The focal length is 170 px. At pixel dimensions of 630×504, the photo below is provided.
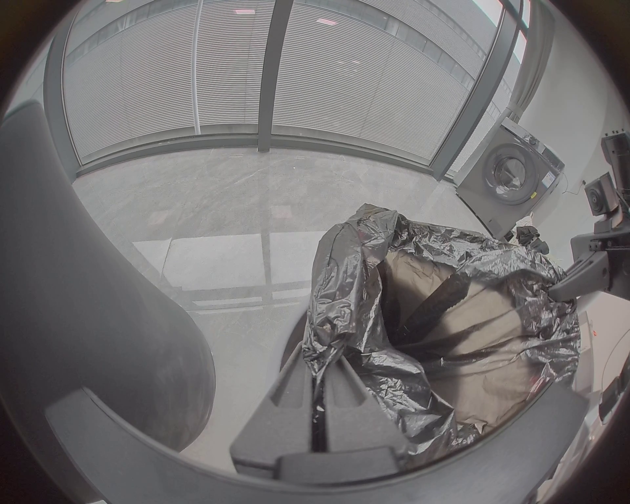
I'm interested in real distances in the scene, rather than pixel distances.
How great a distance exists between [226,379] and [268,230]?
1.365 ft

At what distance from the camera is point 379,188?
2.766 feet

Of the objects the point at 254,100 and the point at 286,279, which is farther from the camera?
the point at 254,100

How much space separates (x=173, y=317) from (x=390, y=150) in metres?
1.519

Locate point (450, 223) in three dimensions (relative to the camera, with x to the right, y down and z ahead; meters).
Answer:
(0.811, -0.172, 0.844)

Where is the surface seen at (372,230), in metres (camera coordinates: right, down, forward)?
(0.038, -0.014, 0.110)

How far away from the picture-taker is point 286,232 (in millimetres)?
531

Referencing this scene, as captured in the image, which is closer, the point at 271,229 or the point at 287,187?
the point at 271,229

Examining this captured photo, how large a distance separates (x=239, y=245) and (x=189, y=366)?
0.350 m

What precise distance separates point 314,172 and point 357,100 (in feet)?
1.920

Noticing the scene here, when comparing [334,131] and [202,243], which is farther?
[334,131]

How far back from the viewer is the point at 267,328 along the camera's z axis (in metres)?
0.353

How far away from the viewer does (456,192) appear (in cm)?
122.4

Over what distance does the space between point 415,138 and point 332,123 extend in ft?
2.344

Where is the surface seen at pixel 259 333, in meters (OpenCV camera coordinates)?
(-0.125, 0.179, 0.343)

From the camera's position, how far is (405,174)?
3.583 ft

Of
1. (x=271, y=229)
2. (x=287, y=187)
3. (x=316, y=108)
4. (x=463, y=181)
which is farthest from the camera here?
(x=463, y=181)

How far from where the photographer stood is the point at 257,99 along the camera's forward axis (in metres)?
0.687

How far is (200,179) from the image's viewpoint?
23.92 inches

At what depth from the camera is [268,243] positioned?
0.493 metres

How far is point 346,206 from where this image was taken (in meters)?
0.677

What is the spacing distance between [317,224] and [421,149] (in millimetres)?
1327

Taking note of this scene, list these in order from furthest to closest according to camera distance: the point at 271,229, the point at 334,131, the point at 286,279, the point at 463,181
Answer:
1. the point at 463,181
2. the point at 334,131
3. the point at 271,229
4. the point at 286,279
